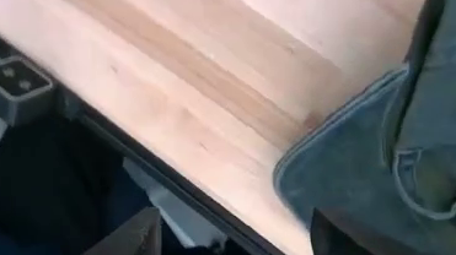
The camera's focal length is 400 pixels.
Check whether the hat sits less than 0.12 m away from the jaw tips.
No

